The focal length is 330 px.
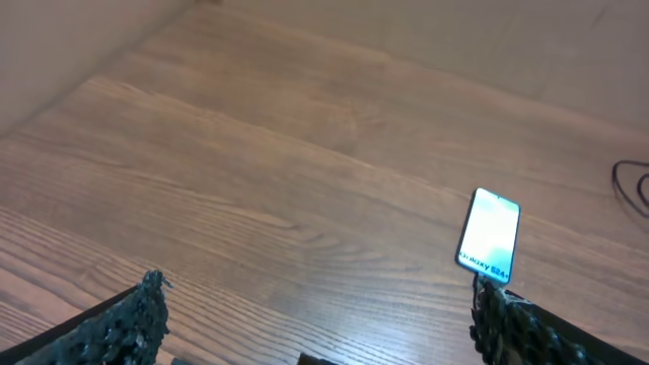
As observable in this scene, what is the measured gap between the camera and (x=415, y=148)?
1.986 feet

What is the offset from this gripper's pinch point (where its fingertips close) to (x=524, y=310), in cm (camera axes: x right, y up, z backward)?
(4.7, 0.4, 2.0)

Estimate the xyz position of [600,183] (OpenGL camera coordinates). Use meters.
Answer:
(0.524, 0.000, -0.621)

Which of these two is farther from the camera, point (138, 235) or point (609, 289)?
point (609, 289)

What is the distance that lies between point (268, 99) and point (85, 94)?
316 mm

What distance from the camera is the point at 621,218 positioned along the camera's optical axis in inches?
22.41

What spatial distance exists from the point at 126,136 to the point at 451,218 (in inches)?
21.07

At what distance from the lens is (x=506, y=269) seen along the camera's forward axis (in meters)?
0.463

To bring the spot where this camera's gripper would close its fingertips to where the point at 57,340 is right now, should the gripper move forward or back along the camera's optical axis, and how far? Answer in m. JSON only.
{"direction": "back", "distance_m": 0.035}

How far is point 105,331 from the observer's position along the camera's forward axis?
2.78 inches

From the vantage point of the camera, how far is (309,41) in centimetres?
79.0

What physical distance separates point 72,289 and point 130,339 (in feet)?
1.280

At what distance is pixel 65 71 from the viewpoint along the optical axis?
57.7cm

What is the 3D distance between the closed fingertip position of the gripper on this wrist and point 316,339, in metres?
0.320

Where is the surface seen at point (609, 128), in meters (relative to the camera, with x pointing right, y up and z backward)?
(0.648, 0.125, -0.743)

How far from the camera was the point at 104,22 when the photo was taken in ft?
2.030

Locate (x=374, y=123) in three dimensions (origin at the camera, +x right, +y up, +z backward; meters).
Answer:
(0.094, 0.115, -0.632)

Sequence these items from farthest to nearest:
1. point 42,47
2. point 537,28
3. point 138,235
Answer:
point 537,28 > point 42,47 > point 138,235

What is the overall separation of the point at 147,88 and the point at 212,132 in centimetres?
16.8

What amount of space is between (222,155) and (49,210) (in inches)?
9.31

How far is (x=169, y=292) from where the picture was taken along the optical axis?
38.8 centimetres

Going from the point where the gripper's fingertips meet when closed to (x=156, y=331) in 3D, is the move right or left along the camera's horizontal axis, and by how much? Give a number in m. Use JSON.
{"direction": "left", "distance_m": 0.046}

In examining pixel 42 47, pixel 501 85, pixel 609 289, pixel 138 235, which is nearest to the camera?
pixel 138 235

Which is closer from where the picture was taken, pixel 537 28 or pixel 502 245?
pixel 502 245

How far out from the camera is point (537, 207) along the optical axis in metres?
0.558

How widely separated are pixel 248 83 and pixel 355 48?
29.9 cm

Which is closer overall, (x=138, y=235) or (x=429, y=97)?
(x=138, y=235)
